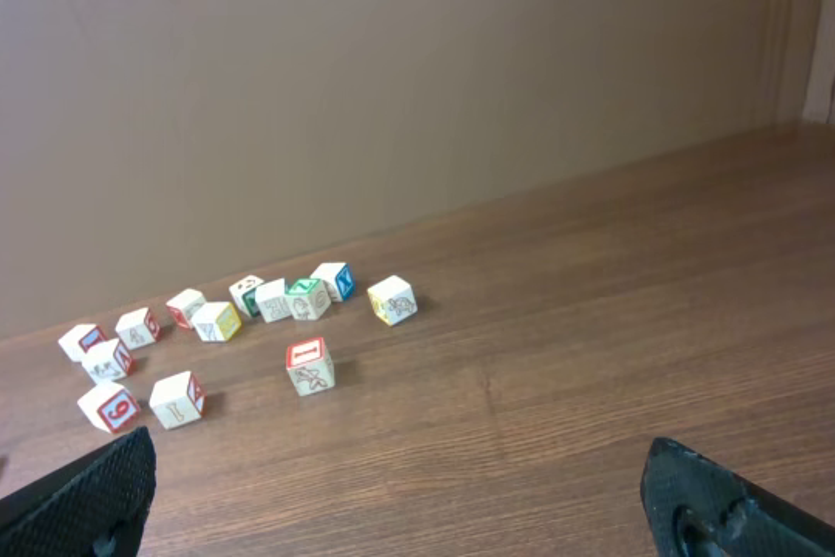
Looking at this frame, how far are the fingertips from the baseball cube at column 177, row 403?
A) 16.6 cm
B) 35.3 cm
B)
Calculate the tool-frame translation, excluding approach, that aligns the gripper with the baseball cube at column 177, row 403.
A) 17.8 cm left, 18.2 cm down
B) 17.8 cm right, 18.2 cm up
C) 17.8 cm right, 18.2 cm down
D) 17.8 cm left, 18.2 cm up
A)
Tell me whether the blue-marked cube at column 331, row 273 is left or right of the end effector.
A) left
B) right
A)
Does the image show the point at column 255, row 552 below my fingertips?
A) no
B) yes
B)
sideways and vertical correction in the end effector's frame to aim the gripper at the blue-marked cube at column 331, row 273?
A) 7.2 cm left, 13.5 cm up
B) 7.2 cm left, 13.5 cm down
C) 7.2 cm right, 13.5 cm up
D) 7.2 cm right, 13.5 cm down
B)
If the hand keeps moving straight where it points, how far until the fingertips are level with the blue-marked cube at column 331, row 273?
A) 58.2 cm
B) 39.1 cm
B)
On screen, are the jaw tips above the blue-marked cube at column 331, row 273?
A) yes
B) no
B)
